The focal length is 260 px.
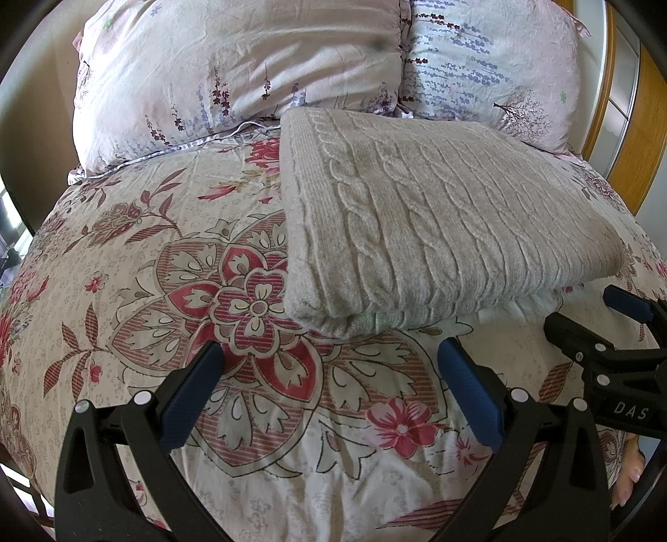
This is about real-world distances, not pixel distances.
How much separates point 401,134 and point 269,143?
0.174 metres

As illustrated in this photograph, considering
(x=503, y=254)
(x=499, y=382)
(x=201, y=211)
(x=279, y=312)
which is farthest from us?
(x=201, y=211)

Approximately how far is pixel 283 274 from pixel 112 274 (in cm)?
14.1

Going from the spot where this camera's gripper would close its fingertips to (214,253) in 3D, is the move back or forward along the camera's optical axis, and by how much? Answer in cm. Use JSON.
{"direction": "forward", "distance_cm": 2.1}

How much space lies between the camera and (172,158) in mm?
266

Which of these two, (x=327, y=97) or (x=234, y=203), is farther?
(x=327, y=97)

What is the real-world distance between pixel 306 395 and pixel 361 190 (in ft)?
0.301

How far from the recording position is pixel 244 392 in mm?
97

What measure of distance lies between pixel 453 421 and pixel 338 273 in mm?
79

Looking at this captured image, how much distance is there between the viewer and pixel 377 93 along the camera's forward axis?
268mm

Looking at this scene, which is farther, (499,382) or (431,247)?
(431,247)

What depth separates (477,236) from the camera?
0.336 ft

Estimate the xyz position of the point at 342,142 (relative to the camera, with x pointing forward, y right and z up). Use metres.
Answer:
(0.133, 0.006, 0.074)

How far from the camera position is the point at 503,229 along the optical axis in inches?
4.15

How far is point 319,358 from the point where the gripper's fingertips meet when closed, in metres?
0.023

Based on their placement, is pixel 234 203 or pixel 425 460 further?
pixel 234 203

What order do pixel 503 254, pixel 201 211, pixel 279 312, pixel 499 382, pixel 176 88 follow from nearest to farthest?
pixel 499 382, pixel 503 254, pixel 279 312, pixel 201 211, pixel 176 88

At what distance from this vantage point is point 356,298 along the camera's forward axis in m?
0.091

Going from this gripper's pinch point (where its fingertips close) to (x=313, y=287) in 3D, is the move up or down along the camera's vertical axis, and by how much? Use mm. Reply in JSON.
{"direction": "up", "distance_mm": 29}

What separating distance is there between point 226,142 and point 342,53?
0.185m

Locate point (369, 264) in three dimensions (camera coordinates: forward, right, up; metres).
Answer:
(0.094, 0.014, 0.003)

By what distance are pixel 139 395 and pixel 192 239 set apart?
0.126 metres

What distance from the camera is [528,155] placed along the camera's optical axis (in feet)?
0.563

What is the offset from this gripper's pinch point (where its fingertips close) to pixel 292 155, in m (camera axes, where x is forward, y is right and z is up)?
(0.006, -0.023, 0.102)

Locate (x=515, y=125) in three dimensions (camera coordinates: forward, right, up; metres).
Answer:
(0.306, 0.319, 0.256)

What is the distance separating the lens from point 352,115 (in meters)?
0.175

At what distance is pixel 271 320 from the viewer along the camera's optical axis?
120 mm
